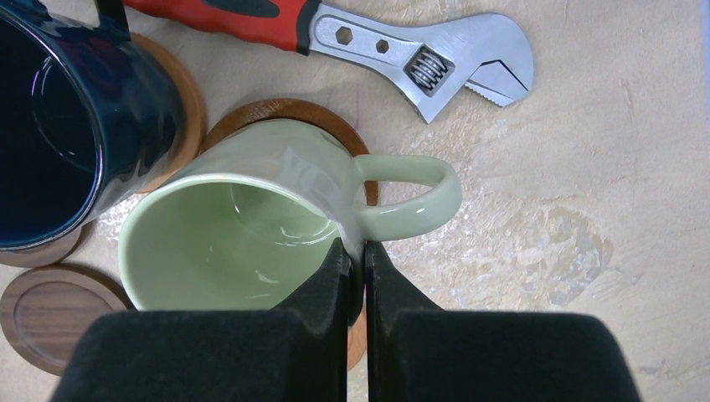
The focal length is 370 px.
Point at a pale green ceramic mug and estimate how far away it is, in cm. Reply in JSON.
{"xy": [230, 232], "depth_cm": 17.7}
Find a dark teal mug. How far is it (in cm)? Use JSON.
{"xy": [92, 113], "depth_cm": 12.2}
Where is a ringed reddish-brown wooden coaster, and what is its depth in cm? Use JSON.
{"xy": [58, 296], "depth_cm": 23.7}
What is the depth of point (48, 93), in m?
0.19
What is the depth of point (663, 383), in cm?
28.3
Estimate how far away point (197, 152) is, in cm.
21.2
